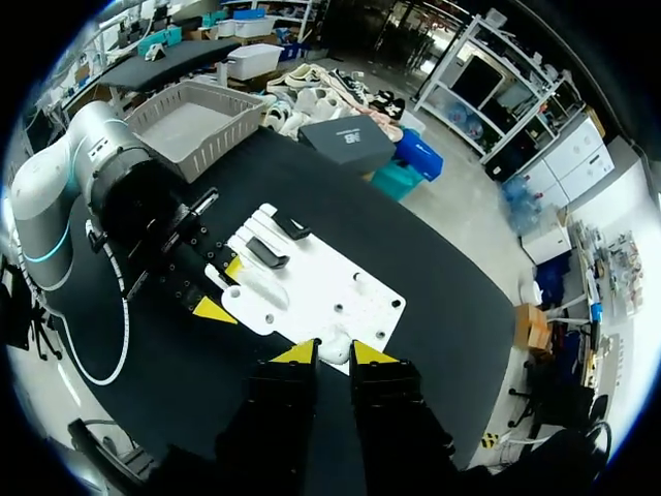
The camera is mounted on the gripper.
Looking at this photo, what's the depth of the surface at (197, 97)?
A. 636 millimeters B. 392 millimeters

B

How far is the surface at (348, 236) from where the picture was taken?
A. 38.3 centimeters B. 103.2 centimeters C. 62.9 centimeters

A

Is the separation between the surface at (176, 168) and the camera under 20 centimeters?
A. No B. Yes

A

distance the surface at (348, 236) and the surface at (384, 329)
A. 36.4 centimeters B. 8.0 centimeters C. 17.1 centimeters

C

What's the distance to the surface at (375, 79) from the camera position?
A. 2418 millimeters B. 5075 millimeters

A

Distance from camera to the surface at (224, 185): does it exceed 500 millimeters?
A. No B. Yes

A

